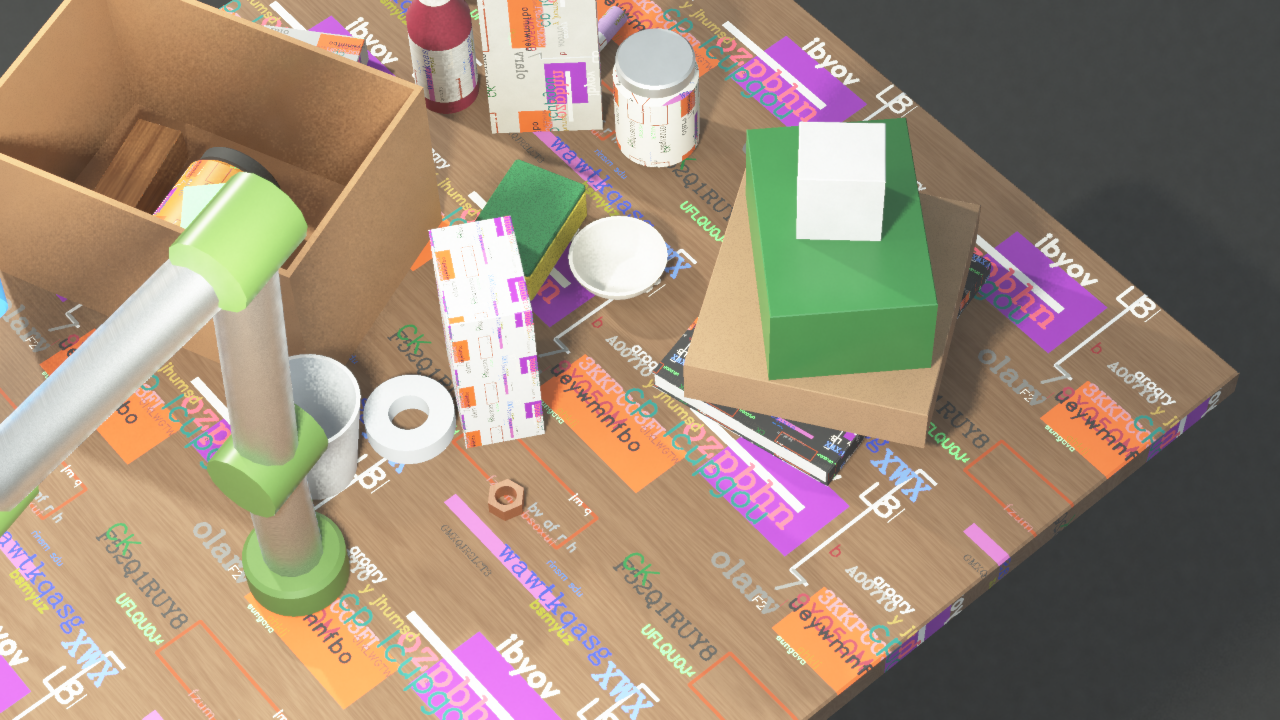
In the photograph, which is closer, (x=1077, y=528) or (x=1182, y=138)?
(x=1077, y=528)

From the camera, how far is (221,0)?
3163mm

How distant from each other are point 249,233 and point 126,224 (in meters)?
0.421

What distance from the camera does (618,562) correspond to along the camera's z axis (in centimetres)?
202.0

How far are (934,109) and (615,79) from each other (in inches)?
37.05

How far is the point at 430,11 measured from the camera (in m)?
2.179

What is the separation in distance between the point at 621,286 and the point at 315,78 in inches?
11.53

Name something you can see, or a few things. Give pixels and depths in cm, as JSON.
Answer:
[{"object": "box", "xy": [840, 181], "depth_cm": 193.8}, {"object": "bowl", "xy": [618, 257], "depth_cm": 217.4}]

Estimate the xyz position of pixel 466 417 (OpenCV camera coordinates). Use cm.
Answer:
(-13.2, 4.4, 204.5)

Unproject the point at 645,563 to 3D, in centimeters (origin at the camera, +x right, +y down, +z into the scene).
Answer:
(0.4, 15.3, 201.9)

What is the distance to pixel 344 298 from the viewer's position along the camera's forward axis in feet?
6.810

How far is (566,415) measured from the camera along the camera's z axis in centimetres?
209.5

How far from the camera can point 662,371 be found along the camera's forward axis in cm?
209.2

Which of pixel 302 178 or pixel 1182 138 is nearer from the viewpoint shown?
pixel 302 178

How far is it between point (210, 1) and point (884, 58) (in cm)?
79.2

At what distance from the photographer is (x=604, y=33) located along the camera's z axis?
7.520ft

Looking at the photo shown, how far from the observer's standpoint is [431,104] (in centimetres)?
226.3
